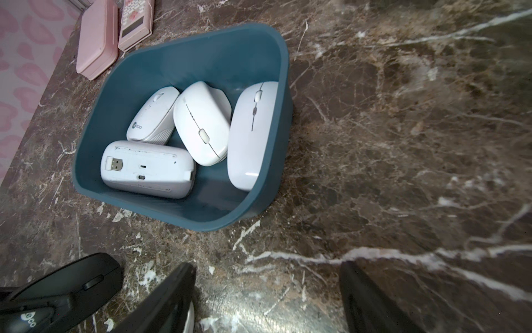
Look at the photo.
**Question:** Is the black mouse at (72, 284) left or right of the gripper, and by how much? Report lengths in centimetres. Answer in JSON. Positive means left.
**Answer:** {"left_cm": 19}

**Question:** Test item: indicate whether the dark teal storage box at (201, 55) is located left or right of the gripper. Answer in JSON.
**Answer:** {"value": "left"}

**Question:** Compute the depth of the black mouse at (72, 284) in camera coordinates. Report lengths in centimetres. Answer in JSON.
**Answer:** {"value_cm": 19}

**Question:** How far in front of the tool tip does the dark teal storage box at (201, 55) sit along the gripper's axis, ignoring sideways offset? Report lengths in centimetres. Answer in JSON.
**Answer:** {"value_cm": 17}

